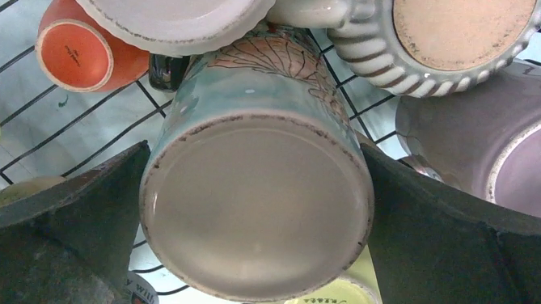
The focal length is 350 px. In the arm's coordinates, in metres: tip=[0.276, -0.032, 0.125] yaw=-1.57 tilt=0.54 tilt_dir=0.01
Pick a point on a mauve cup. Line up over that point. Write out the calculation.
Mauve cup: at (502, 136)
Where the gripper would land: (250, 149)
Error right in the image ~ 0.113 m
Error up in the image ~ 0.003 m
Image right, in the arm's axes = (cos(yaw), sin(yaw)) = (cos(-1.57), sin(-1.57)) = (0.001, -1.000)
Image up, in the arm's axes = (-sin(yaw), cos(yaw)) = (1.000, 0.001)
Move = error right * image right + error up * image up = 0.113 * (0.001, -1.000) + 0.003 * (1.000, 0.001) = (0.003, -0.113) m
New position = tip + move = (0.276, -0.032) + (0.003, -0.113) = (0.279, -0.145) m
Distance to move = sqrt(0.003**2 + (-0.113)**2) = 0.113 m
Lined up already (within 0.02 m)? 0.113 >= 0.02, so no
